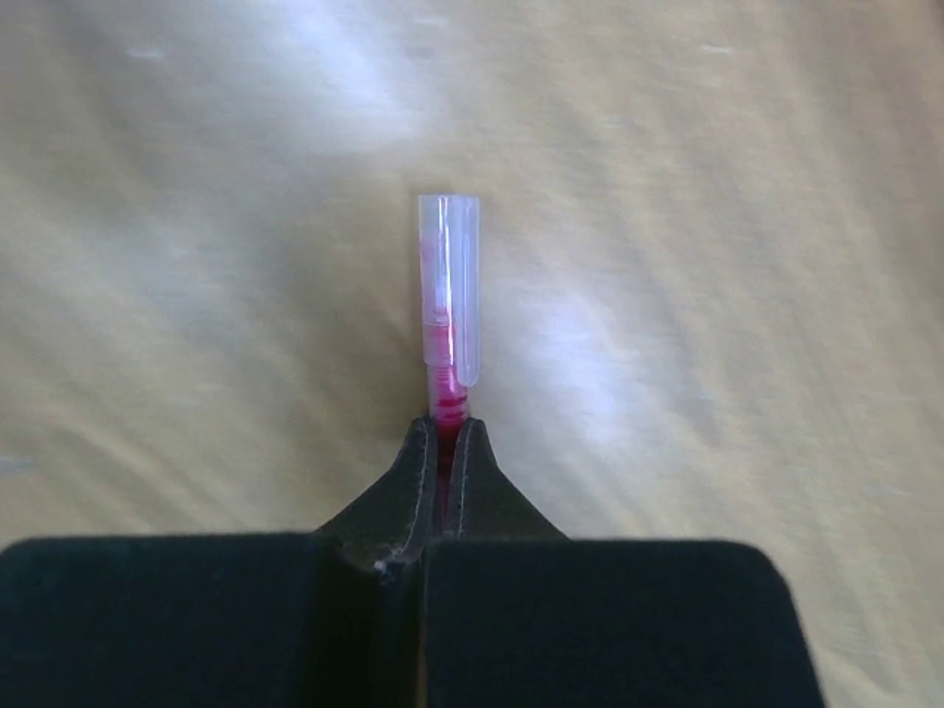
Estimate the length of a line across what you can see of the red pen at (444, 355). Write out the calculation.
Actual size ≈ 1.4 cm
Edges: (425, 356), (479, 355)
Size in pixels = √((479 − 425)² + (356 − 355)²) = 54 px
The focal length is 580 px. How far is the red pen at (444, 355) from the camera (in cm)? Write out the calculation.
Distance from the camera = focal length × actual size / size in pixels = 580 × 1.4 / 54 = 15.0 cm
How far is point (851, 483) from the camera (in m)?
0.184
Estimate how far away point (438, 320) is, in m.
0.143
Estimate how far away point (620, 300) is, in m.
0.154
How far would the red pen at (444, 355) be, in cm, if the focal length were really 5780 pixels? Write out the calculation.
Distance from the camera = focal length × actual size / size in pixels = 5780 × 1.4 / 54 = 149.9 cm
